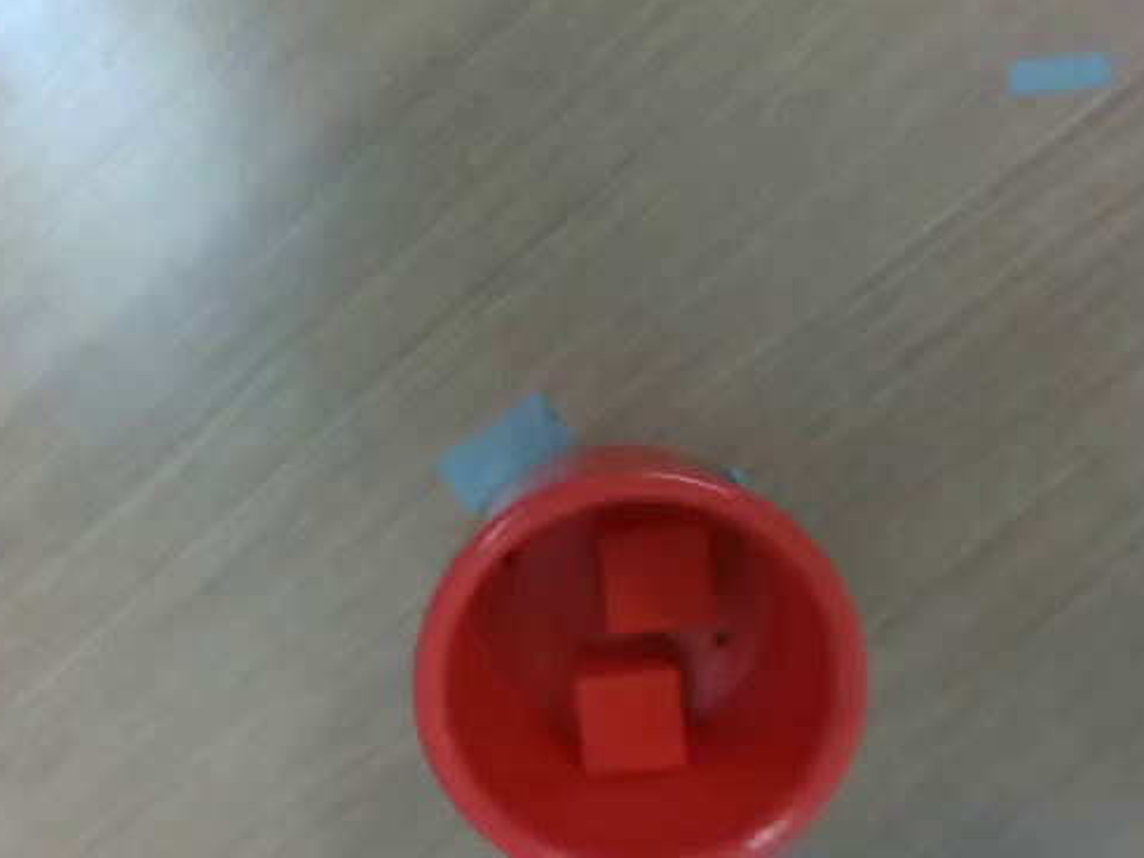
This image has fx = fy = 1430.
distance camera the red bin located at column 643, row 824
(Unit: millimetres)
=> 336 millimetres
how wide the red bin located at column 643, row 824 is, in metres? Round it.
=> 0.09 metres
